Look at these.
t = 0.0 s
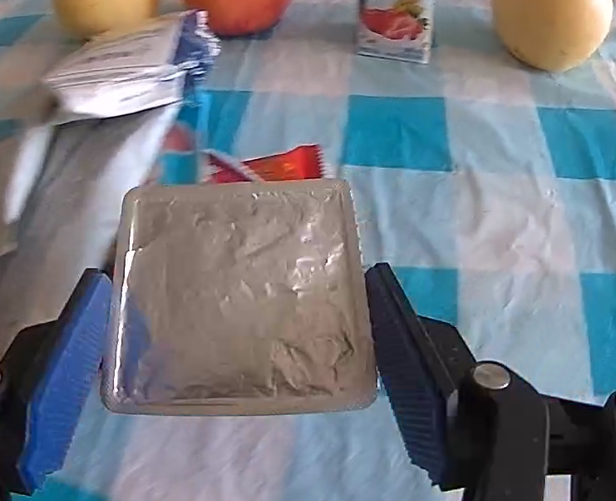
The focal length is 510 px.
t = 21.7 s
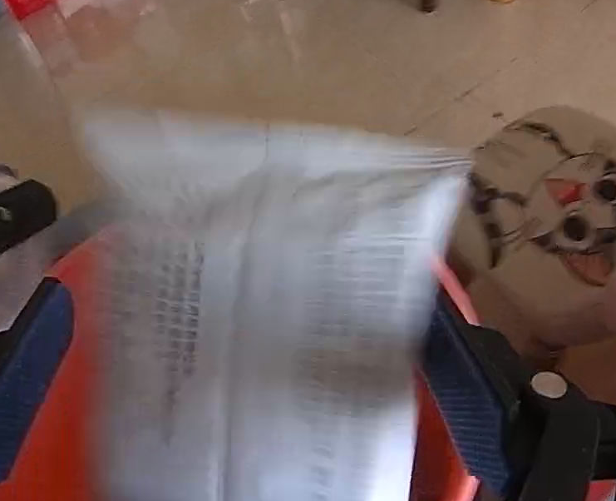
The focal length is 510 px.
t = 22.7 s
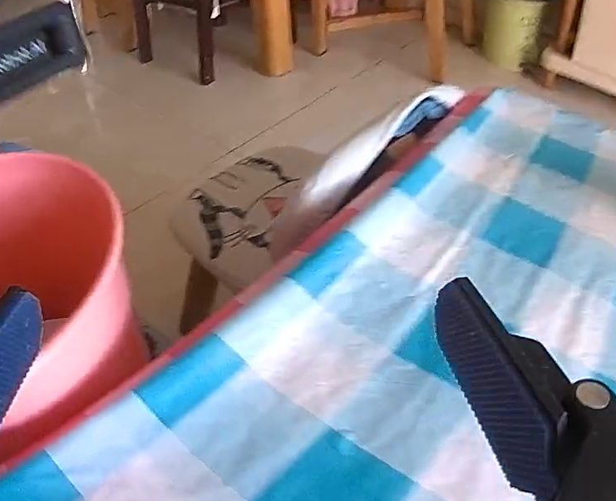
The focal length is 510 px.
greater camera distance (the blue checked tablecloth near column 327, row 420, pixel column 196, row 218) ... Pixel column 196, row 218.
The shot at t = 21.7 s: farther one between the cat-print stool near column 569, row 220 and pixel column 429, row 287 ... The cat-print stool near column 569, row 220.
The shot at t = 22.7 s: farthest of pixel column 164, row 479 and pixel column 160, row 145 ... Pixel column 160, row 145.
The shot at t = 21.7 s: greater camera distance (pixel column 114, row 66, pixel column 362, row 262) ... Pixel column 114, row 66.
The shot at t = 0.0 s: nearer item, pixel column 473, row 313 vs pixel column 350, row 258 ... Pixel column 350, row 258.
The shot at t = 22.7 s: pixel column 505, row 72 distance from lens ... 1465 millimeters.
